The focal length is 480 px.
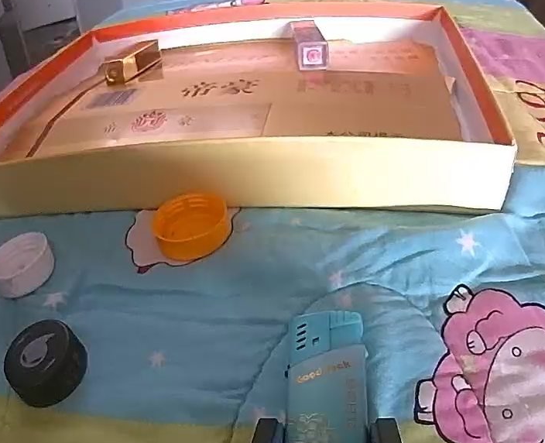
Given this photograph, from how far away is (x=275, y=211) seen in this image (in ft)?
0.650

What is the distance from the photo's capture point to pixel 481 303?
0.150 metres

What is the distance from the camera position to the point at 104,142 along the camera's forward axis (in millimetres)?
266

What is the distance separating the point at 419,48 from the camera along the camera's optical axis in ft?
1.087

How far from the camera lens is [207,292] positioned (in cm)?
16.8

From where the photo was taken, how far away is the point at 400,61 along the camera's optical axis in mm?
313

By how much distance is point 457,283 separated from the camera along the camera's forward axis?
0.158 meters

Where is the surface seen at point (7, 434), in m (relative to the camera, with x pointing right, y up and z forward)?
(-0.092, -0.066, 0.132)

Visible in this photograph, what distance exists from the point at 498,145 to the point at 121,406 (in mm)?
160

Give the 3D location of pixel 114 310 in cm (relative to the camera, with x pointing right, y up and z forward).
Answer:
(-5.9, -3.1, 16.8)

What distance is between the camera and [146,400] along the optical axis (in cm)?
13.7

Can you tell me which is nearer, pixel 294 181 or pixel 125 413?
pixel 125 413

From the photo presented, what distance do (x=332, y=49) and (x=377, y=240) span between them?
0.709 ft

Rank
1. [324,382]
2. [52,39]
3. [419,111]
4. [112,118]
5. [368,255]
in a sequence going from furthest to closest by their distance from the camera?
[52,39], [112,118], [419,111], [368,255], [324,382]

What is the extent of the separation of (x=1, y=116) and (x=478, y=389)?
32.2cm

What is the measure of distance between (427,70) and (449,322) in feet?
0.687

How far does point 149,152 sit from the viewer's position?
19.3cm

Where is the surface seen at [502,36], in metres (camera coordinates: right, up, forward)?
(0.204, 0.182, 0.387)

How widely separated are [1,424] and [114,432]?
4.7 centimetres

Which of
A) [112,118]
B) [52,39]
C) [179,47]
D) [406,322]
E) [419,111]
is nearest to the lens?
[406,322]

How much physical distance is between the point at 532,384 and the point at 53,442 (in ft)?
0.495

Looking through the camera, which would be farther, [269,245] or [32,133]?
[32,133]

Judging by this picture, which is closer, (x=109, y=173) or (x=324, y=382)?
(x=324, y=382)
